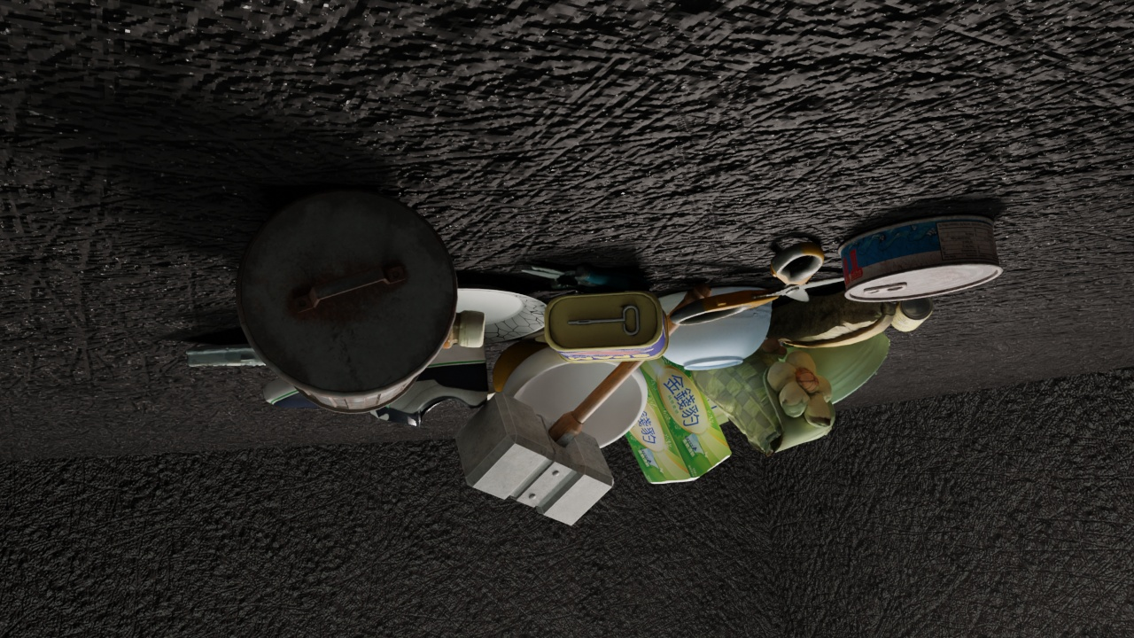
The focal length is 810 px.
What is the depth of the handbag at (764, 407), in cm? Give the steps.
Opposite edges: (692, 373), (832, 427)
Real size across the line of sight ≈ 18.1 cm
Size in pixels = √((832 − 692)² + (427 − 373)²) = 150 px
Distance from the camera = focal length × real size / size in pixels = 810 × 18.1 / 150 = 97.7 cm
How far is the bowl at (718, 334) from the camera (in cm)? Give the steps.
Opposite edges: (662, 308), (771, 308)
Real size across the line of sight ≈ 12.4 cm
Size in pixels = 771 − 662 = 109 px
Distance from the camera = focal length × real size / size in pixels = 810 × 12.4 / 109 = 92.1 cm
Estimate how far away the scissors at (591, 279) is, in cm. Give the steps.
Opposite edges: (523, 273), (636, 275)
Real size across the line of sight ≈ 10.6 cm
Size in pixels = √((636 − 523)² + (275 − 273)²) = 113 px
Distance from the camera = focal length × real size / size in pixels = 810 × 10.6 / 113 = 76.0 cm
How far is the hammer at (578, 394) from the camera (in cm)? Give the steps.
Opposite edges: (643, 292), (551, 519)
Real size across the line of sight ≈ 26.4 cm
Size in pixels = √((643 − 551)² + (519 − 292)²) = 245 px
Distance from the camera = focal length × real size / size in pixels = 810 × 26.4 / 245 = 87.3 cm
